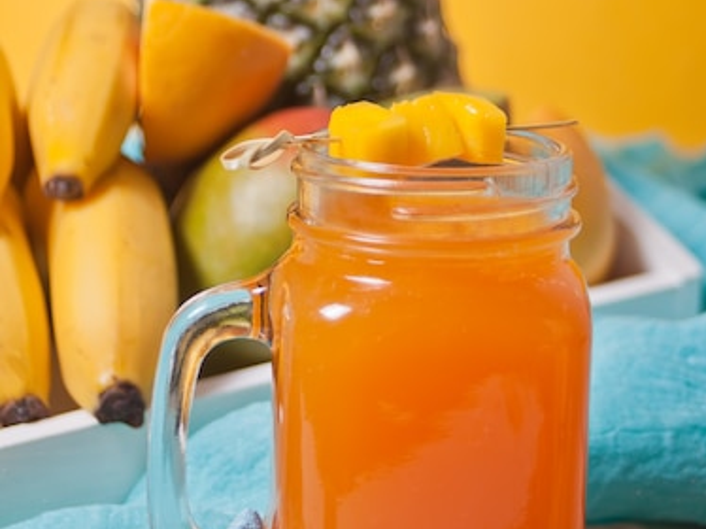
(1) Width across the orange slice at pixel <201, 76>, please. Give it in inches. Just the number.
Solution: 2.3
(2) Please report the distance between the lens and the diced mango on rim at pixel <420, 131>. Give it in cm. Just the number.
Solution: 55.9
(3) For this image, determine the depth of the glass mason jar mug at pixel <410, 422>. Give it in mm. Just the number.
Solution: 548
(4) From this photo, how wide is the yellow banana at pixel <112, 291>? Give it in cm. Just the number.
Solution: 4.0
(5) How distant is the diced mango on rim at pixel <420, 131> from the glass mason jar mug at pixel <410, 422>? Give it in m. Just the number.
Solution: 0.074
